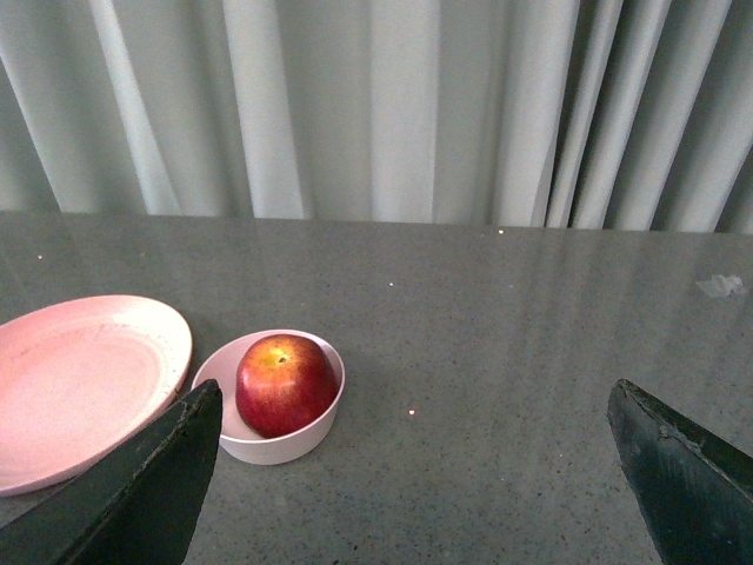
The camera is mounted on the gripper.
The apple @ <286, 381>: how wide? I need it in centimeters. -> 7.7 cm, roughly.
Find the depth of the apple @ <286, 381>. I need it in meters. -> The depth is 0.341 m.
